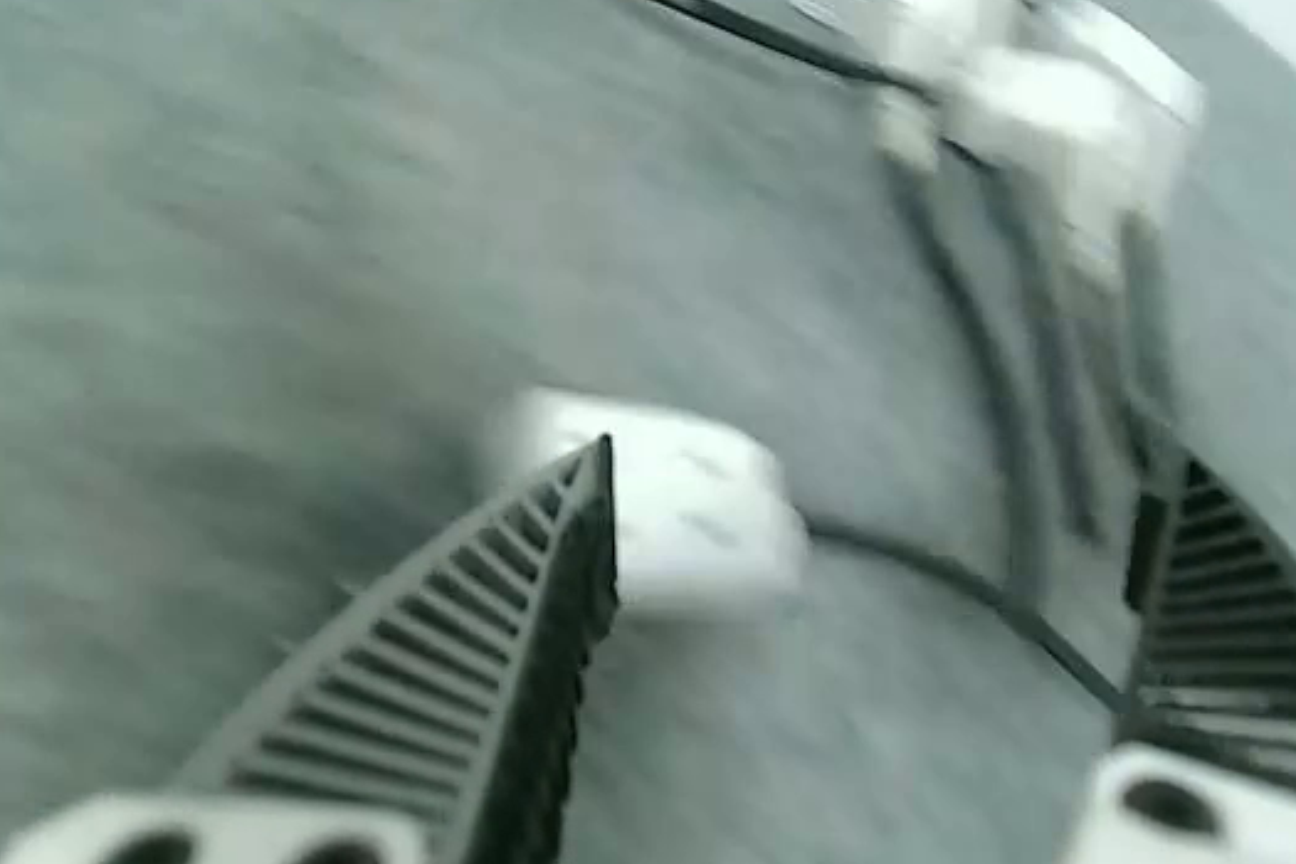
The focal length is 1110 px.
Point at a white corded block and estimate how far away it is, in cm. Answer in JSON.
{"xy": [712, 536], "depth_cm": 19.2}
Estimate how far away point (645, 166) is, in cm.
24.9
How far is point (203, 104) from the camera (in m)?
0.19
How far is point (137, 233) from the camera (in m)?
0.17
